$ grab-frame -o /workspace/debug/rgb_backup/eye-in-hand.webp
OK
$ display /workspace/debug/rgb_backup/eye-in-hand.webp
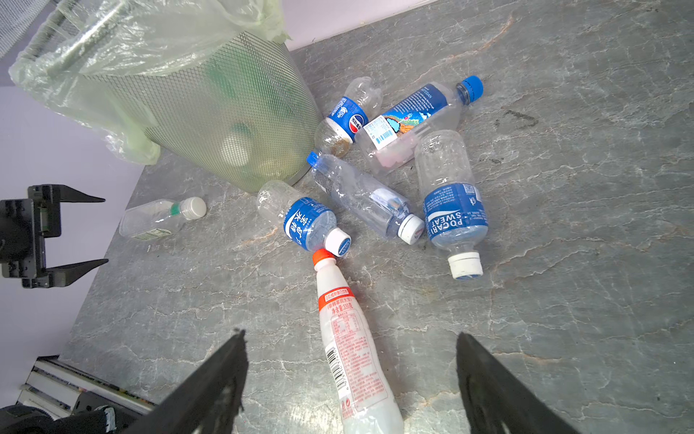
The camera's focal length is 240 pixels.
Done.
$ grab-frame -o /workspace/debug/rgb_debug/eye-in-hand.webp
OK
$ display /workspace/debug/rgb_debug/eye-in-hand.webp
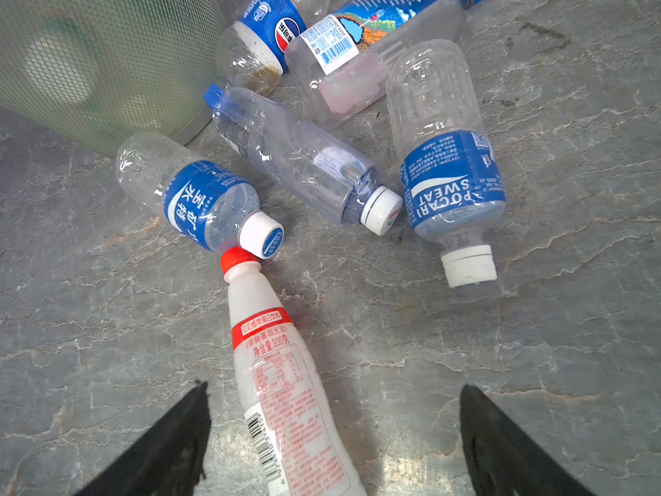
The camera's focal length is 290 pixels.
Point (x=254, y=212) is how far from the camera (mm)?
234
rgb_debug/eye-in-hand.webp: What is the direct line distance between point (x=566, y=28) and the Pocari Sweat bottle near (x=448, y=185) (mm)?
203
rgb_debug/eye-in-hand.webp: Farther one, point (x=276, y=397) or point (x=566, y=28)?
point (x=566, y=28)
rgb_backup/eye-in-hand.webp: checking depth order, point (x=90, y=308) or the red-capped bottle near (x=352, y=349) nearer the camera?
red-capped bottle near (x=352, y=349)
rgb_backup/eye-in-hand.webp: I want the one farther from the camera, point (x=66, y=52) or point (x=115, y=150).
point (x=115, y=150)
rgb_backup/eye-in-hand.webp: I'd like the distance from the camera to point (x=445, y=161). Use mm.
279
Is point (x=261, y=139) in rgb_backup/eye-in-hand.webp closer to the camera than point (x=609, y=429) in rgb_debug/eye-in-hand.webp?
no
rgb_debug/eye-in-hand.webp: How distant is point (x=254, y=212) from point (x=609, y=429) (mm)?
277
